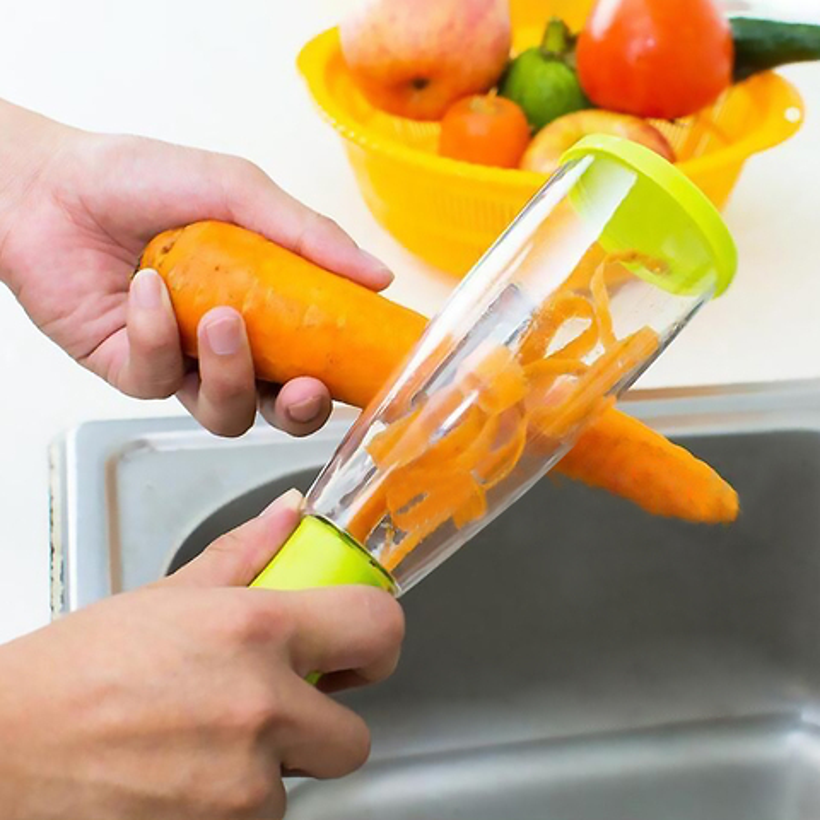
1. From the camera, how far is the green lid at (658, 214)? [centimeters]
50.0
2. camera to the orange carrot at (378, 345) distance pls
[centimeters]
61.2
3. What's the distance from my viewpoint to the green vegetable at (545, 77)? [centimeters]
78.4
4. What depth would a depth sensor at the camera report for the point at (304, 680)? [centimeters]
50.3
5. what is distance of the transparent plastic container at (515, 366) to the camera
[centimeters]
53.4
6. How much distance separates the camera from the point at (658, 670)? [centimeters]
74.6
